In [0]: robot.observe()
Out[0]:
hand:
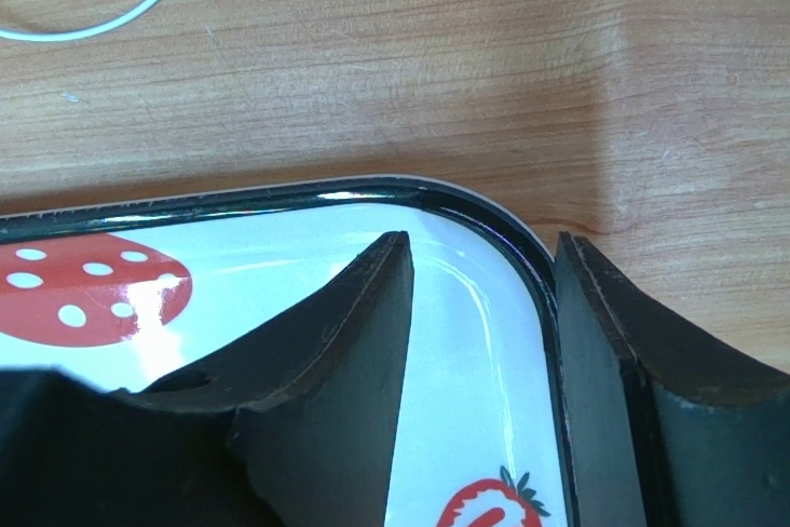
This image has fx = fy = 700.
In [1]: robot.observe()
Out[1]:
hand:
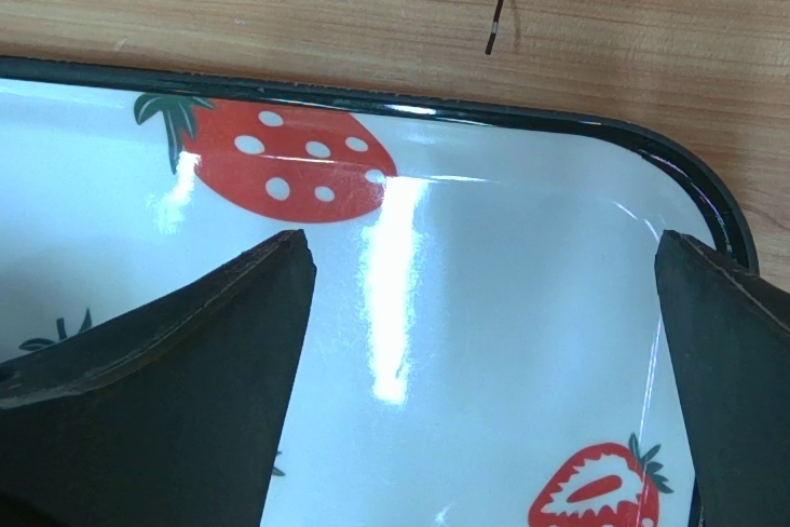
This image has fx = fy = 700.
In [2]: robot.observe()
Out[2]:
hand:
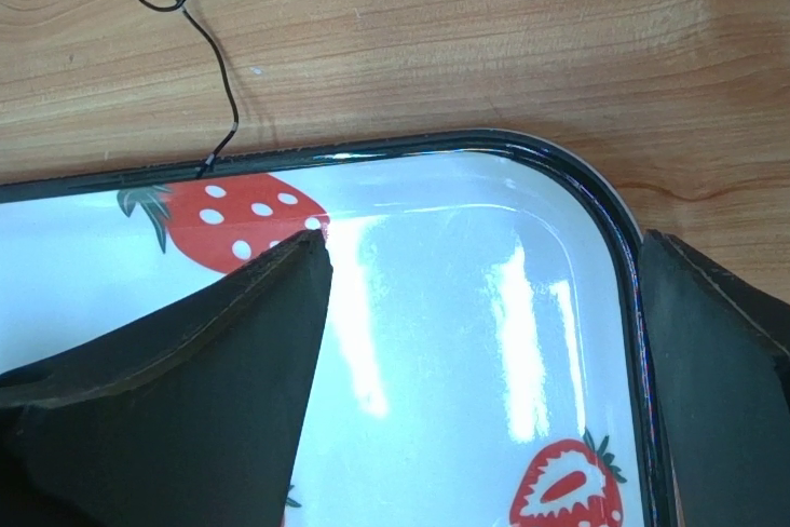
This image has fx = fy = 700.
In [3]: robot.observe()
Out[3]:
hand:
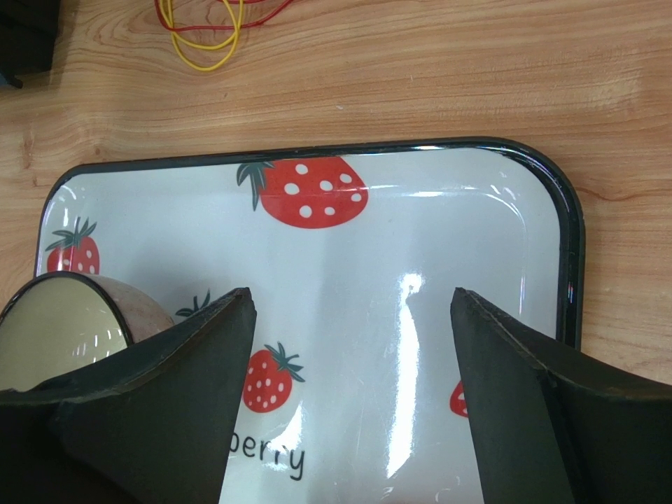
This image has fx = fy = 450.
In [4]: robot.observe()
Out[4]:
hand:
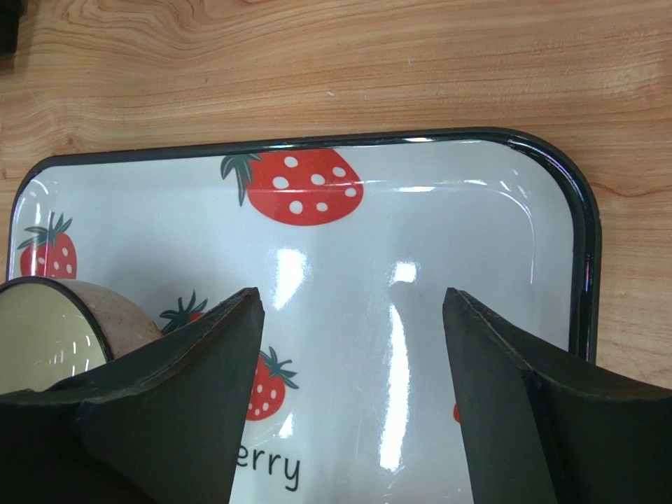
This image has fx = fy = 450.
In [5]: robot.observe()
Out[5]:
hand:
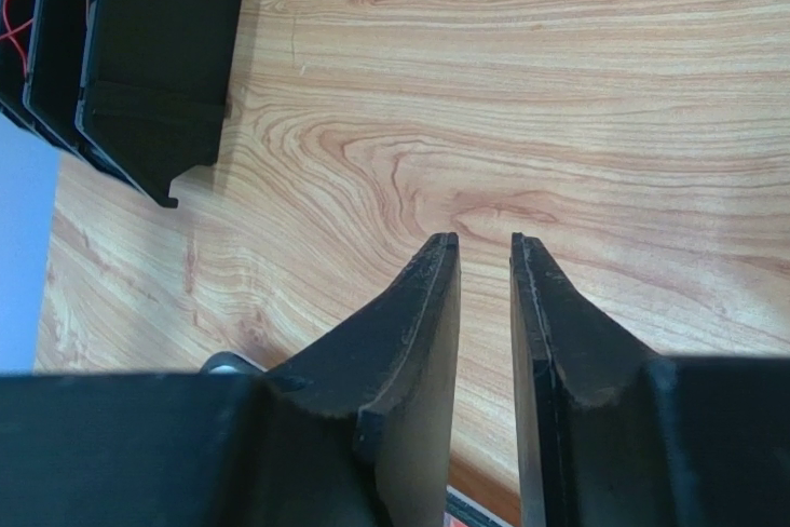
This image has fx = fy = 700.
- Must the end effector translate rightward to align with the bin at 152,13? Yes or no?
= no
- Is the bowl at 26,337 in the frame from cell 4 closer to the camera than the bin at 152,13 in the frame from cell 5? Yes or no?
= yes
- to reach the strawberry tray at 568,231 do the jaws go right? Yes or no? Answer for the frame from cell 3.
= yes
